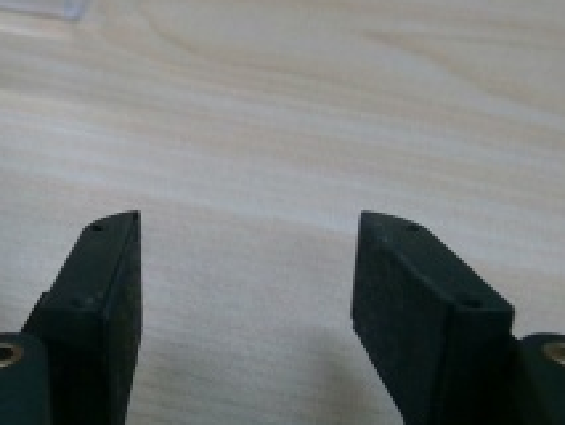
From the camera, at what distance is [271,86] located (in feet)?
0.518

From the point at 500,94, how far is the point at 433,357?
0.349 feet

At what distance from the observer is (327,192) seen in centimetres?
14.0

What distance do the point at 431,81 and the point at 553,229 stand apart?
1.99 inches

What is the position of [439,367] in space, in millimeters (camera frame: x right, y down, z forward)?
(19, 19, 75)

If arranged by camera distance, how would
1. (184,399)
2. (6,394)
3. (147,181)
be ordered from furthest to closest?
(147,181), (184,399), (6,394)

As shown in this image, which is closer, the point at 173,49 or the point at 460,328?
the point at 460,328

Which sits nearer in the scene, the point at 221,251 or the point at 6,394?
the point at 6,394

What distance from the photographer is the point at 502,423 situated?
74 millimetres

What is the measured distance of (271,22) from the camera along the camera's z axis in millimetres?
172

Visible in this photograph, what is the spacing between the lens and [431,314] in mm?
76

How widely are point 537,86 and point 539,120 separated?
1.3cm

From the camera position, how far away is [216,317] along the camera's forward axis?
120 millimetres

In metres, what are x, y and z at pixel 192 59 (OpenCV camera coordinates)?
(-0.026, -0.043, 0.161)

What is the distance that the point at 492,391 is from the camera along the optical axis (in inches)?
2.97

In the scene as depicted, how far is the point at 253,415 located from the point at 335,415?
1.6 centimetres

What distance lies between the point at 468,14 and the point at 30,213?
13.7cm

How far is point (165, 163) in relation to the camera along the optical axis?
0.140 m

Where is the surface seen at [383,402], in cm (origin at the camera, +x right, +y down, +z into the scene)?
(1.9, 3.6, 11.3)

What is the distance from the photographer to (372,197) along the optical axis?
0.140 meters

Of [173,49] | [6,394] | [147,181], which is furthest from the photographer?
[173,49]

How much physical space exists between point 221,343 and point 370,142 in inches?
2.55

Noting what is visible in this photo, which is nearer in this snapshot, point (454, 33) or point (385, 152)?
point (385, 152)
